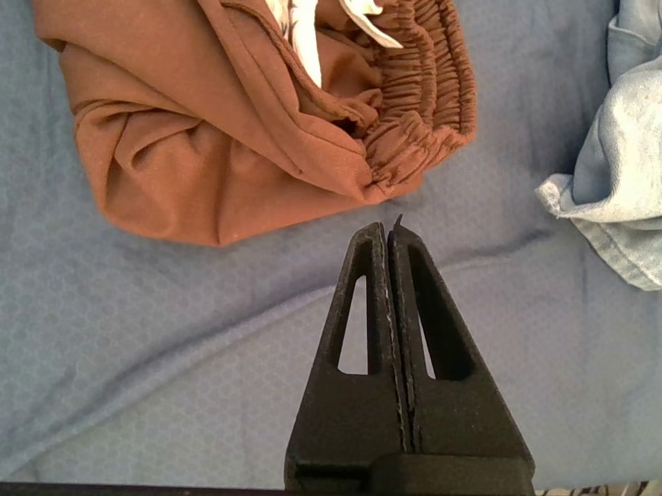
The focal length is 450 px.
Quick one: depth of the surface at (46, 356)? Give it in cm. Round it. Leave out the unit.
24
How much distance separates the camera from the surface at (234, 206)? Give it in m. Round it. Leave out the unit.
0.26
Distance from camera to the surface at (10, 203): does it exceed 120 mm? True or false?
True
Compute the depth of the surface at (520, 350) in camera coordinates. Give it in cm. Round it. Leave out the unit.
35
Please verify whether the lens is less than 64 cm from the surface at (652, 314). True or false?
True
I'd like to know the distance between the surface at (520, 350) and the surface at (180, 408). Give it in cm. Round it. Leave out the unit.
25
